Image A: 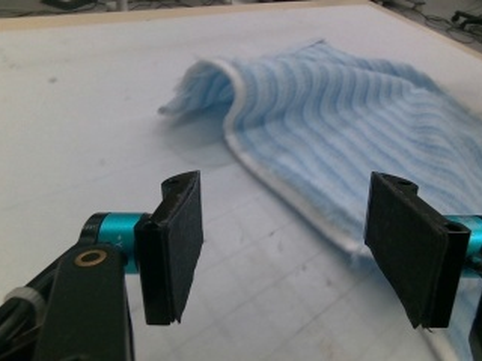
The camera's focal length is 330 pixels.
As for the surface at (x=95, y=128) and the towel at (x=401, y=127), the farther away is the towel at (x=401, y=127).
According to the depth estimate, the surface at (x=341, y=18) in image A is 484 mm from the camera.
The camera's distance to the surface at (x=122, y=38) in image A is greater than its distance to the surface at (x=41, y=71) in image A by 61 mm.
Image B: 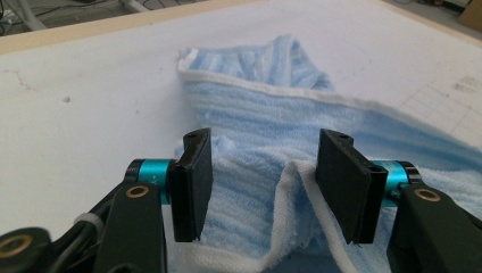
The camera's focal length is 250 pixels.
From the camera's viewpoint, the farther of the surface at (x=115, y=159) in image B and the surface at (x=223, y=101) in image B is the surface at (x=223, y=101) in image B.
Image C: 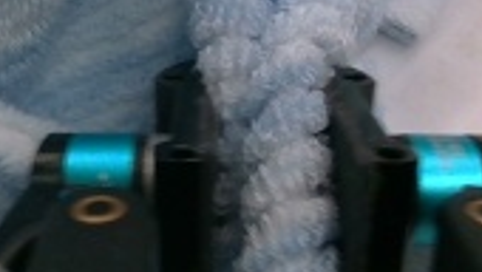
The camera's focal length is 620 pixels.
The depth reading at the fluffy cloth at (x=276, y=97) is 88 mm.
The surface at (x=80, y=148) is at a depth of 79 mm.
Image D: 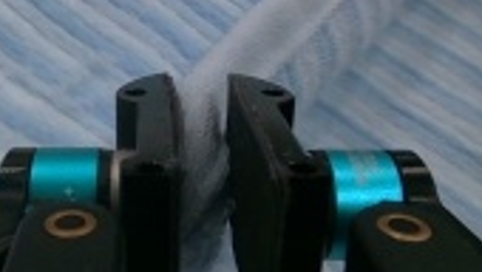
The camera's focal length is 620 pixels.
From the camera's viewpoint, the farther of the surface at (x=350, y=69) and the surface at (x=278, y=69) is the surface at (x=350, y=69).
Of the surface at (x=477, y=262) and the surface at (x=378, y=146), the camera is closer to the surface at (x=477, y=262).
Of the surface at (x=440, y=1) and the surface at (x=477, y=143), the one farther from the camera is the surface at (x=440, y=1).
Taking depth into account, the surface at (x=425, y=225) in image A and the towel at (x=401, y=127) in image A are 227 mm apart.
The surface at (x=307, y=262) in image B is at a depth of 121 mm.
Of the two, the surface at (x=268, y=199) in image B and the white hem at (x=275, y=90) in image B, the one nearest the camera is the surface at (x=268, y=199) in image B.
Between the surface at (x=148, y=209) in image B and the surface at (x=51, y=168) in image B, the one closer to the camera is the surface at (x=148, y=209) in image B.
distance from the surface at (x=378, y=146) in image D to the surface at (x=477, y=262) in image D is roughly 120 mm
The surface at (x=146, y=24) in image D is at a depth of 190 mm.
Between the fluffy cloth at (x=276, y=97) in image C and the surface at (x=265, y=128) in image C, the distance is 5 mm.
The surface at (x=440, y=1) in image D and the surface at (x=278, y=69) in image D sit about 116 mm from each other.
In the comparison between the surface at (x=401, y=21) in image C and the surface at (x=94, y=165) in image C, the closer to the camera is the surface at (x=94, y=165) in image C.
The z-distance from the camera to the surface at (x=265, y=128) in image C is 87 mm.
